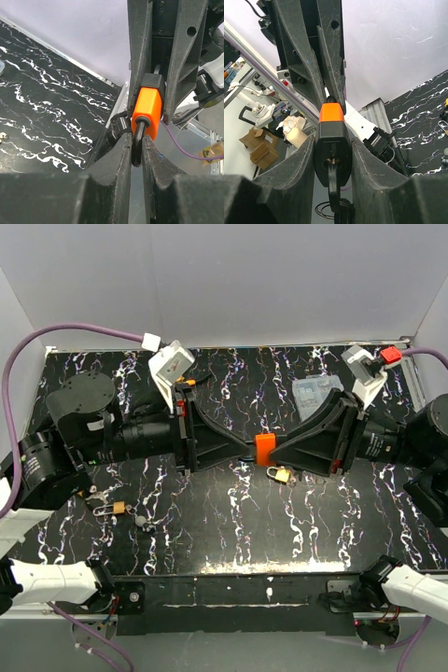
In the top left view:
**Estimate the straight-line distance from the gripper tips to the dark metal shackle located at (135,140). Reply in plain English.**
The straight-line distance between the gripper tips and the dark metal shackle located at (135,140) is 1.2 centimetres.

